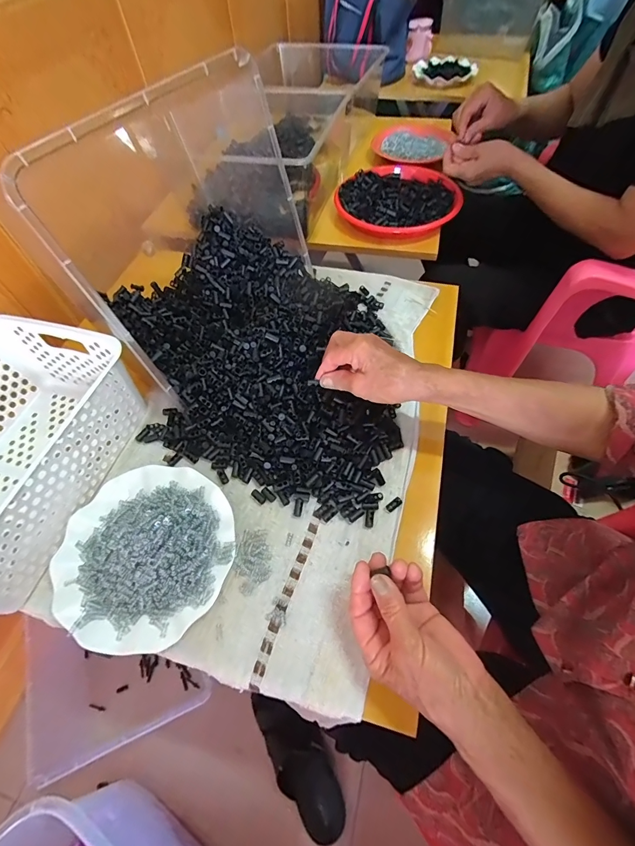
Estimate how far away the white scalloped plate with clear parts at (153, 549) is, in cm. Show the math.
Edge pixels: (141, 466), (141, 654)
Actual span ≈ 19.4 cm
Apparent span = 654 − 466 = 188 px
Focal length ≈ 370 px
Distance = focal length × actual span ÷ apparent span = 370 × 19.4 ÷ 188 = 38.2 cm
